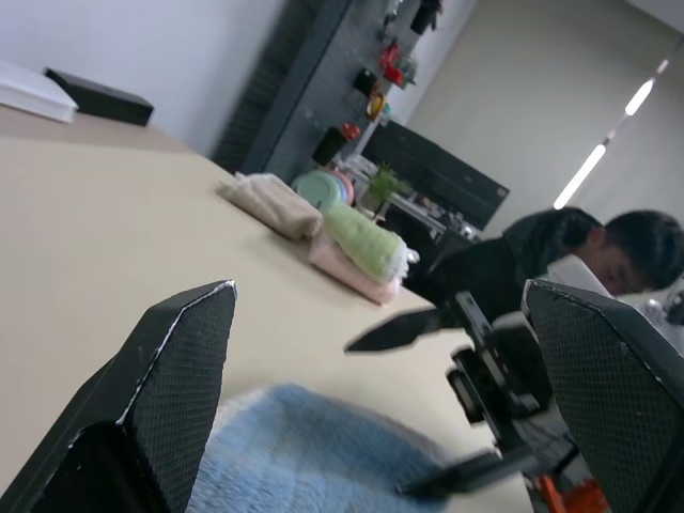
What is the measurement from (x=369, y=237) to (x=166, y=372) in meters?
0.484

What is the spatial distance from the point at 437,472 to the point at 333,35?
106.2 centimetres

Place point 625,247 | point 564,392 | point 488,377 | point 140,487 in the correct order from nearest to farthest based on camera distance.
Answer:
point 140,487
point 564,392
point 488,377
point 625,247

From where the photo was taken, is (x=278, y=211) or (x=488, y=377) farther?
(x=278, y=211)

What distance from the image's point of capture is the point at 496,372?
23.6 centimetres

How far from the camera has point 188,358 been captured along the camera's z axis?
0.075 metres

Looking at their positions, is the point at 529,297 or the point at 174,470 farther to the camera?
the point at 529,297

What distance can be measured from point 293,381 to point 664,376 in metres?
0.263

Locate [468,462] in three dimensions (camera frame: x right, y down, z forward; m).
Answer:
(0.066, 0.108, 0.220)

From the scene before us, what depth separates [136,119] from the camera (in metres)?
0.680

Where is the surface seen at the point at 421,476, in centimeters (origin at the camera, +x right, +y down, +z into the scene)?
(4.4, 12.4, 23.7)

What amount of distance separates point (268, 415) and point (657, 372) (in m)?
0.214

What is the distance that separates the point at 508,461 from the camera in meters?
0.217

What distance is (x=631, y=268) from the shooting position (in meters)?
0.931

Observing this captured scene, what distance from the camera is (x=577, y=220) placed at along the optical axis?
1039 millimetres

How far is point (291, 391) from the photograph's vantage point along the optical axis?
272mm

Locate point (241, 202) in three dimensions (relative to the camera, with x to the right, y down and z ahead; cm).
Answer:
(-14.7, -7.9, 60.2)

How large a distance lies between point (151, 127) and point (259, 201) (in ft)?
0.969

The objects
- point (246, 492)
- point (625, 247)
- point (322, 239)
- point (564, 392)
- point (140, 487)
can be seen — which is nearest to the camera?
point (140, 487)

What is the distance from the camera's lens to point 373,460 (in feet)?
0.805

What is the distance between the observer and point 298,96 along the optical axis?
1.074m

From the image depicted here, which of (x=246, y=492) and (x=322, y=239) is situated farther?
(x=322, y=239)

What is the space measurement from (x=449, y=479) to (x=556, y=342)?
6.35 inches
